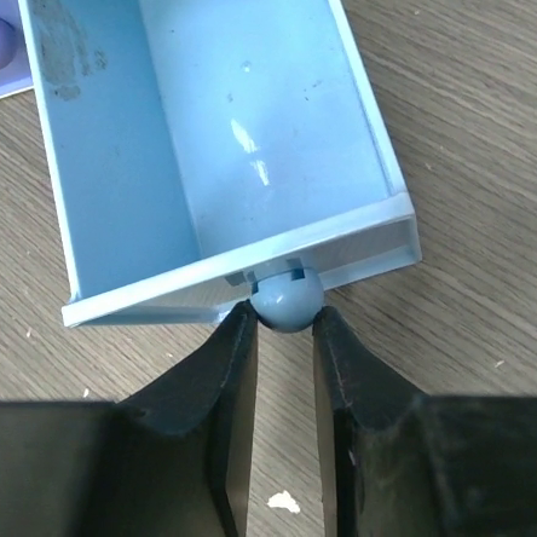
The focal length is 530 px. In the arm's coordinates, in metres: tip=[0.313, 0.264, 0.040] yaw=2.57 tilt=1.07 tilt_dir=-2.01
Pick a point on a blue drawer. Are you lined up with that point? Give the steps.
Blue drawer: at (227, 180)
Where the gripper would land if lowered straight down: (305, 321)
Offset right in the picture: about -0.026 m
Offset up in the picture: about 0.048 m
Picture right, in the arm's axes = (cos(yaw), sin(yaw)) = (cos(2.57), sin(2.57)) = (-0.841, 0.541)
Picture up, in the arm's axes = (-sin(yaw), cos(yaw)) = (-0.541, -0.841)
Move = offset right * picture right + offset up * picture up = -0.026 * (-0.841, 0.541) + 0.048 * (-0.541, -0.841) = (-0.004, -0.054) m
New position = tip + move = (0.313, 0.264) + (-0.004, -0.054) = (0.309, 0.210) m
Length of the move = sqrt((-0.004)^2 + (-0.054)^2) = 0.054 m
Lined up (within 0.02 m)? 0.054 >= 0.02, so no
